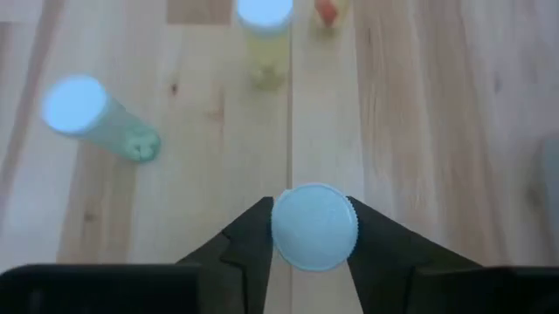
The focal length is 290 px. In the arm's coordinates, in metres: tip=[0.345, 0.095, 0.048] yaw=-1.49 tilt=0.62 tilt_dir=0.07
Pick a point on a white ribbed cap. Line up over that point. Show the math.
White ribbed cap: pixel (265, 14)
Spot straight below the gripper: (308, 206)
Offset right in the image ≈ -0.019 m
Offset up in the image ≈ 0.088 m
Image right, in the arm's axes = (cos(yaw), sin(yaw)) = (cos(-1.49), sin(-1.49)) = (0.081, -0.997)
Image up, in the arm's axes = (-sin(yaw), cos(yaw)) = (0.997, 0.081)
Move = offset right × image right + offset up × image up = -0.019 × (0.081, -0.997) + 0.088 × (0.997, 0.081) = (0.086, 0.026) m
Target = tip + move = (0.345, 0.095) + (0.086, 0.026) = (0.431, 0.121) m
Length of the move = √(0.086² + 0.026²) = 0.090 m
Lined up before the move (within 0.02 m)? 0.090 ≥ 0.02, so no
